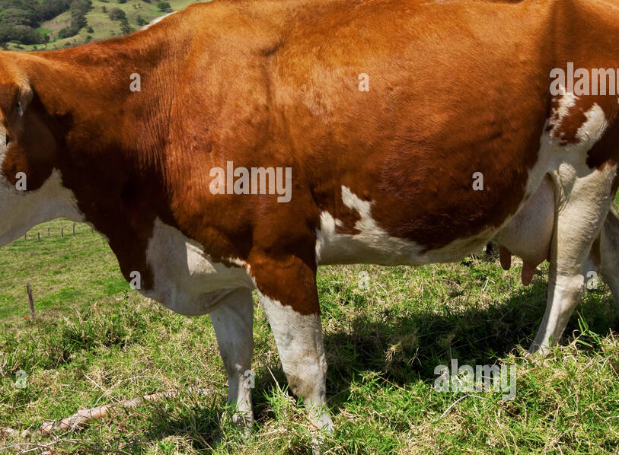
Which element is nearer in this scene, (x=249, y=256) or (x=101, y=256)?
(x=249, y=256)

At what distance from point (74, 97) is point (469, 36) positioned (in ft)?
8.19

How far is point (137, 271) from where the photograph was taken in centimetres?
414

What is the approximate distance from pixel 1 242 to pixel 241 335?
188 centimetres

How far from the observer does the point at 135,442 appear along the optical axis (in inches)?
186

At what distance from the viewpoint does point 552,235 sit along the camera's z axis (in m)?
5.03

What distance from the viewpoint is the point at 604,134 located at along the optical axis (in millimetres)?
4695

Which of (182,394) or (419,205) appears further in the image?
(182,394)

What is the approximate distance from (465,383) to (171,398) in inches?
89.9

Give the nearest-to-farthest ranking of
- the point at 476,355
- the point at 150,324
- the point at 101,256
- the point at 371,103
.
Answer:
the point at 371,103
the point at 476,355
the point at 150,324
the point at 101,256

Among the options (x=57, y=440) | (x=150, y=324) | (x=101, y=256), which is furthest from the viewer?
(x=101, y=256)

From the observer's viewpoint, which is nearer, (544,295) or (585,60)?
(585,60)

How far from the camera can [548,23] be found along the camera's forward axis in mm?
4413

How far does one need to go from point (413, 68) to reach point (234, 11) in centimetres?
125

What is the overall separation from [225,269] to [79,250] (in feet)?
99.1

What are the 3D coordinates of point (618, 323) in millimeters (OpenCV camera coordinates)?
(2654, 830, 5857)

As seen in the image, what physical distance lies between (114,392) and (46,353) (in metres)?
2.04

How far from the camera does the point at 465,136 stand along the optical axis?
13.6 ft

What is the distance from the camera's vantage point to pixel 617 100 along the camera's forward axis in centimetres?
466

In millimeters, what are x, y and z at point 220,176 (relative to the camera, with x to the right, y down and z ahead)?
(-540, -306, 3861)

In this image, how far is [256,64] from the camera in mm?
3975

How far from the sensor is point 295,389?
14.2 feet

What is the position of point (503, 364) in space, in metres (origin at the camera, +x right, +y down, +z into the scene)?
(1.39, 0.98, 4.81)
